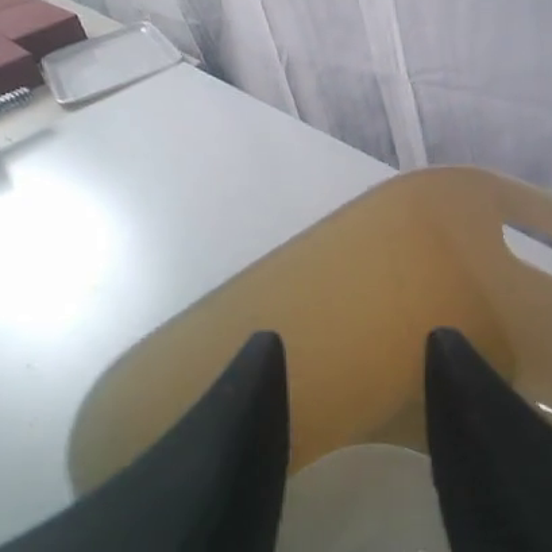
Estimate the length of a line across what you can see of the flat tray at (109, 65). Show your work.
Real size ≈ 18.3 cm
Edge pixels: (49, 87), (164, 37)
Size in the image = √((164 − 49)² + (87 − 37)²) = 125 px
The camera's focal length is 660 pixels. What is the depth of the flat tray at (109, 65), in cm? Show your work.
Depth = focal length × real size ÷ size in the image = 660 × 18.3 ÷ 125 = 96.6 cm
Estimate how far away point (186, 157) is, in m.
0.708
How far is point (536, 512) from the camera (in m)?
0.066
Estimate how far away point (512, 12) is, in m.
0.490
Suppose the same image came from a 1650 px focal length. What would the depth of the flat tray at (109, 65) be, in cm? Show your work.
Depth = focal length × real size ÷ size in the image = 1650 × 18.3 ÷ 125 = 241.6 cm
